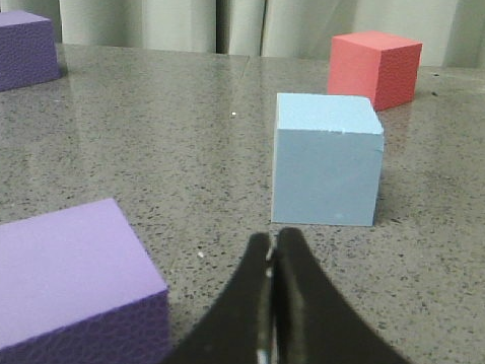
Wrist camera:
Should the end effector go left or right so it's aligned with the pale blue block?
right
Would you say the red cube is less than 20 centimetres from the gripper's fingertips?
no
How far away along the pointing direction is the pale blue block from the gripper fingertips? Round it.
15 centimetres
